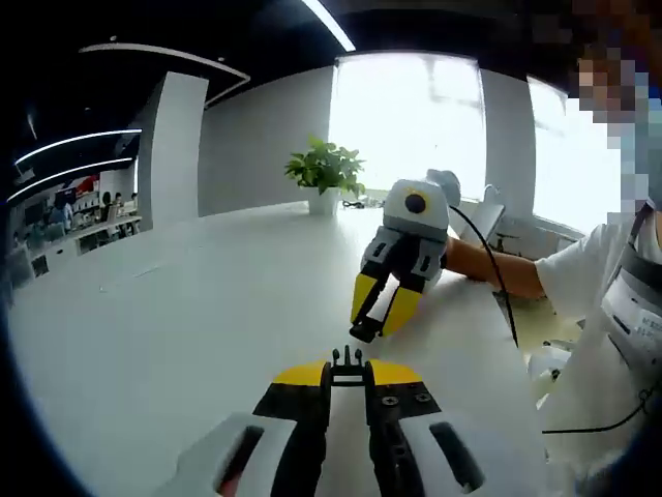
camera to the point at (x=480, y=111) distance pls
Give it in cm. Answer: 157 centimetres
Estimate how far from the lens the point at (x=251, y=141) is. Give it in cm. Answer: 255 centimetres
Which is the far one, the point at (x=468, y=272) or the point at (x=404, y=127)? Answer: The point at (x=404, y=127)
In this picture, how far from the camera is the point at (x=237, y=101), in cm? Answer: 244 centimetres
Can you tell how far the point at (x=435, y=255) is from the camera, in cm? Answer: 21 centimetres
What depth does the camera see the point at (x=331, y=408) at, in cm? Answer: 12 centimetres
